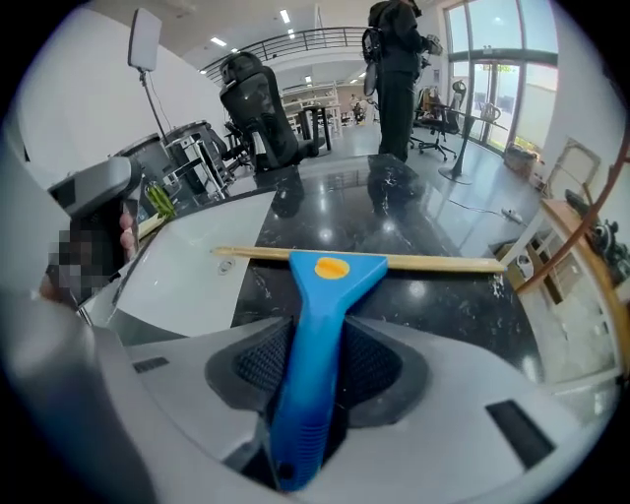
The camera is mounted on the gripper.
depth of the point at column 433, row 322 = 9.6 cm
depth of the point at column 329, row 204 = 22.6 cm
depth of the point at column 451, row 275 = 11.6 cm
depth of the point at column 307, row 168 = 34.8 cm
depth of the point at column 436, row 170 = 142.0 cm
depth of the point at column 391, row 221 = 17.8 cm
